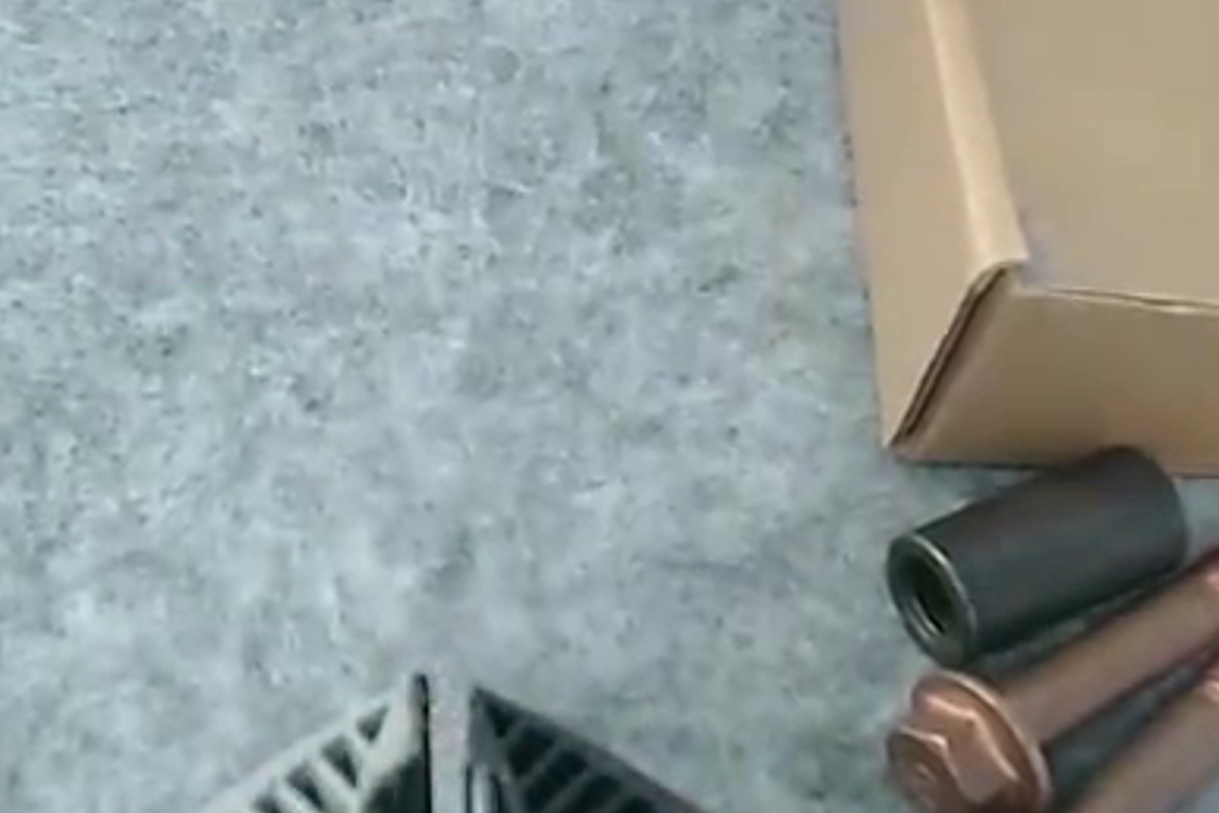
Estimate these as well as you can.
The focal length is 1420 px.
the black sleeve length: 0.039 meters
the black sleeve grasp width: 0.018 meters
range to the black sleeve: 0.178 meters
